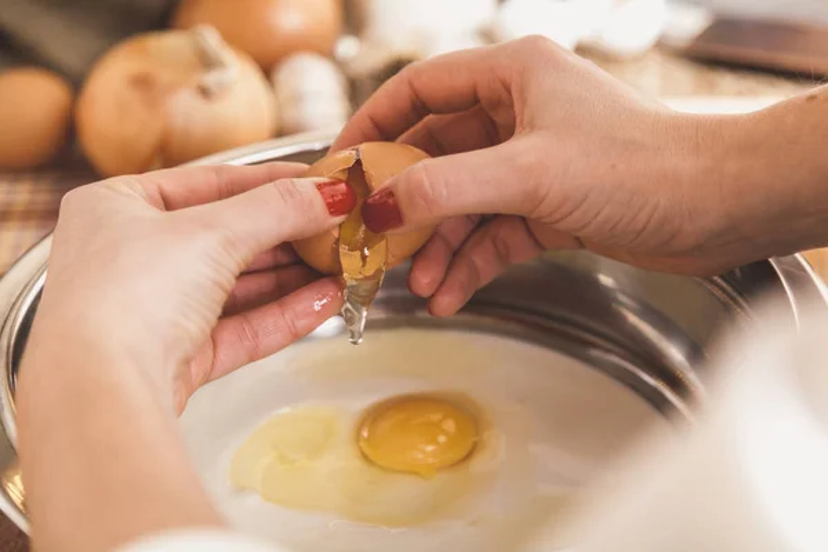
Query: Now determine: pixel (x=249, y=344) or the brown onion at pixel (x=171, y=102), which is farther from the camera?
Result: The brown onion at pixel (x=171, y=102)
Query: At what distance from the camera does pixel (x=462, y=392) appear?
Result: 17.8 inches
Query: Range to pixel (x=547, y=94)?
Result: 15.7 inches
